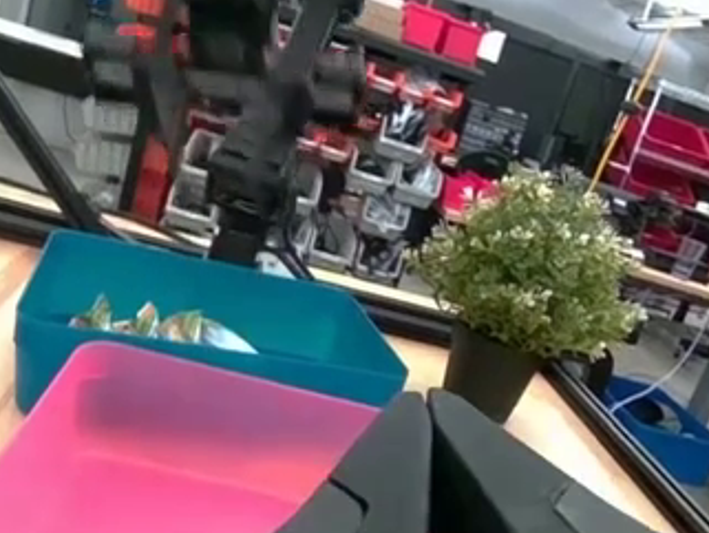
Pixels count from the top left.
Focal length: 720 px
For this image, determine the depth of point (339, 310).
approx. 61.5 cm
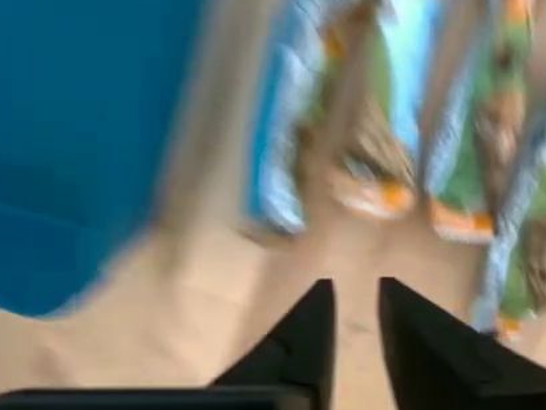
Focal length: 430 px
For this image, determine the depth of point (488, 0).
approx. 17.4 cm
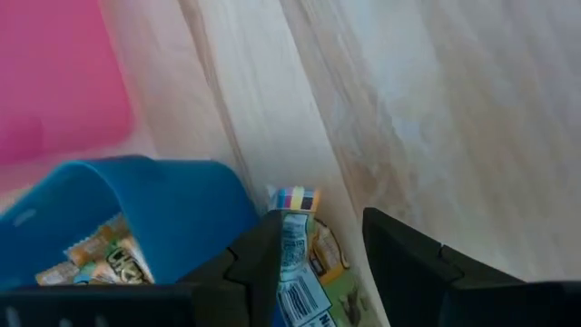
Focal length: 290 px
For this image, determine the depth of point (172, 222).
approx. 9.8 cm
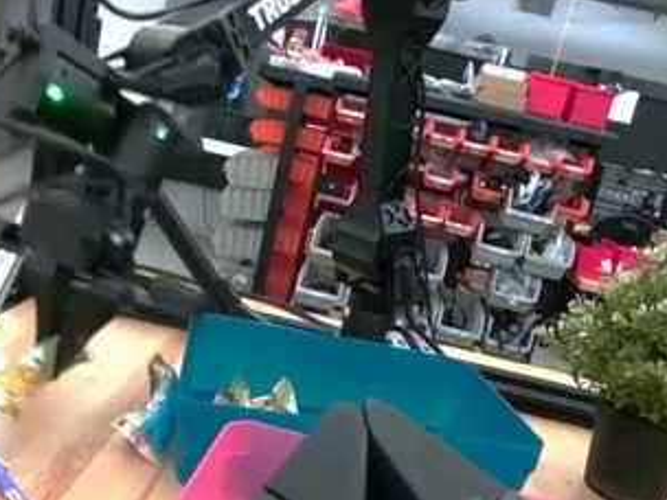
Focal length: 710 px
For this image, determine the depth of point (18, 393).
approx. 49.9 cm
